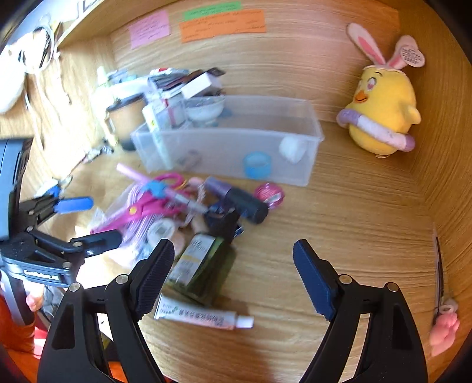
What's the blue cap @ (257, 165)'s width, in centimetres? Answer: That'd be about 3.5 cm.
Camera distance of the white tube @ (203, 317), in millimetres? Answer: Looks like 115 mm.
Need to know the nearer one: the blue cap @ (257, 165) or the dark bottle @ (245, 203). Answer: Looks like the dark bottle.
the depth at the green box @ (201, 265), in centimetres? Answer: I'd estimate 12.1 cm.
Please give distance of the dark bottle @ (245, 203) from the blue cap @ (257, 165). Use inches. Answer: My estimate is 2.5 in.
